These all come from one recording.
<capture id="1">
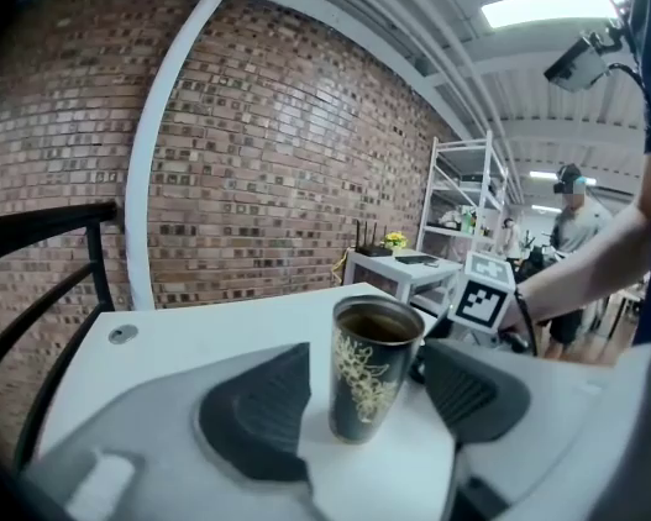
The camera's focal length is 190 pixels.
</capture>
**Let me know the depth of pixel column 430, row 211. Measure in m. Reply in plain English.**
It's 1.78 m away.

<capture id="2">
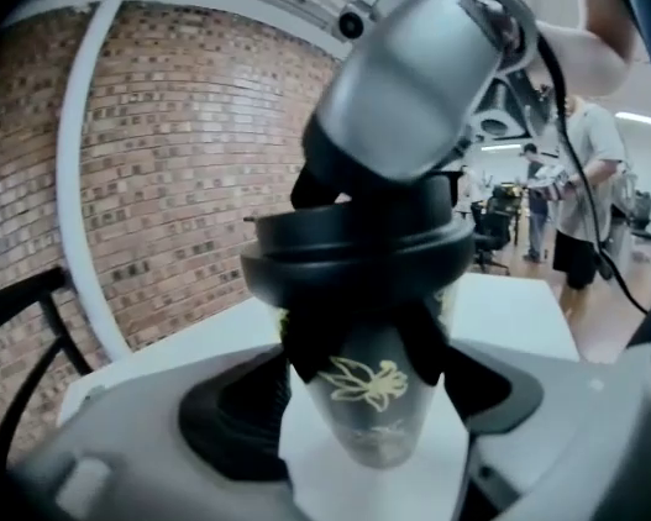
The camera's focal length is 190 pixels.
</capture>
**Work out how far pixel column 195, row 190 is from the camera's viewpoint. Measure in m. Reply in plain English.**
That's 0.80 m.

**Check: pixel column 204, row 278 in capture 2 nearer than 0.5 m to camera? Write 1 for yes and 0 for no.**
0

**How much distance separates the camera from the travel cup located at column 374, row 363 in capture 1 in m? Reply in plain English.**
I'd estimate 0.12 m.

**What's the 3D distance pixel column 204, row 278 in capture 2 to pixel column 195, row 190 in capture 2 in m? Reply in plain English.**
Around 0.43 m, point to point.

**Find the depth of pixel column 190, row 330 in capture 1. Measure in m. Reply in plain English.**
About 0.33 m from the camera.

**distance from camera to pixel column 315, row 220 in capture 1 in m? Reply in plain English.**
Roughly 1.18 m.

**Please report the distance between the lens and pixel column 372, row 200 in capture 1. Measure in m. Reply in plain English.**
It's roughly 1.36 m from the lens.

